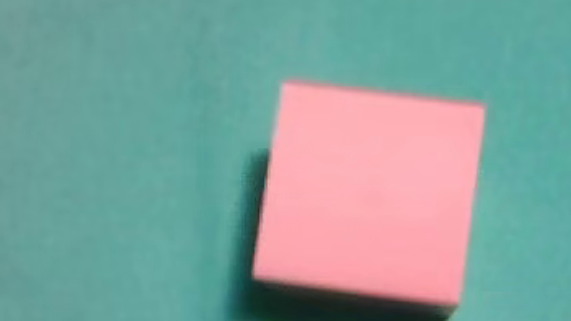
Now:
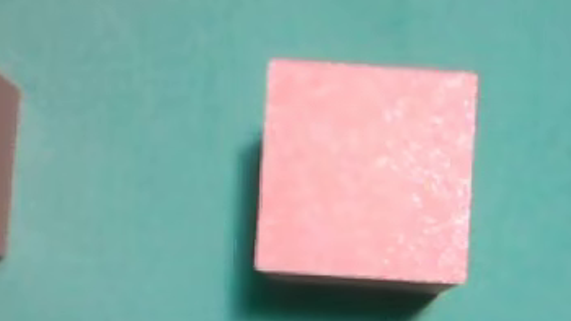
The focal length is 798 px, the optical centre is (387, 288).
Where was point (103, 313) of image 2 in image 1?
out of view
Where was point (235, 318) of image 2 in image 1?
out of view
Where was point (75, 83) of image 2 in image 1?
[520, 153]
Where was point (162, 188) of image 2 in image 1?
out of view
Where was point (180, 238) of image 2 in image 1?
out of view
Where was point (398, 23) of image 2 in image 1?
out of view
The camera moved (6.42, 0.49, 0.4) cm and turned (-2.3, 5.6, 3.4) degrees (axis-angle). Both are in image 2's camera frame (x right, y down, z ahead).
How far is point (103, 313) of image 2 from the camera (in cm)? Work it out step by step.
Same point in image 1: out of view, so can't triangulate
Depth by eye ≈ 14.2 cm
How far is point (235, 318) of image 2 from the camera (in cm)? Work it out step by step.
Same point in image 1: out of view, so can't triangulate
Depth by eye ≈ 14.3 cm
